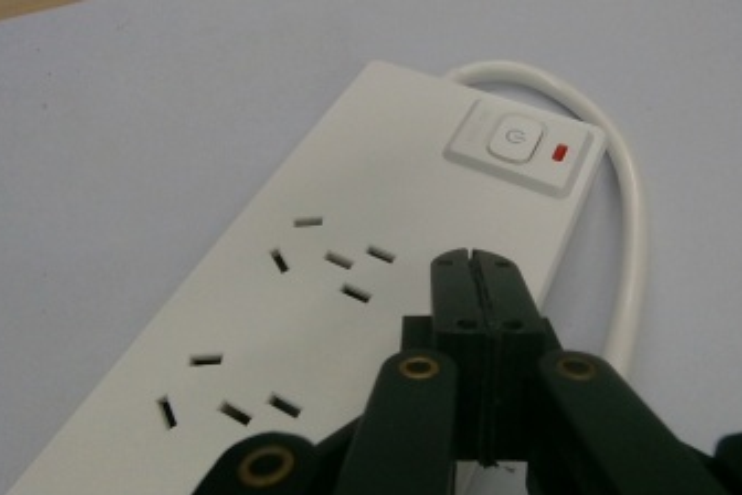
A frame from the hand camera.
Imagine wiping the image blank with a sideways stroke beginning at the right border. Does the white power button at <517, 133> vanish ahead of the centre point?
yes
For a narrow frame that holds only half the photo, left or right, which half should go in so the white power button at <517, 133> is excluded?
left
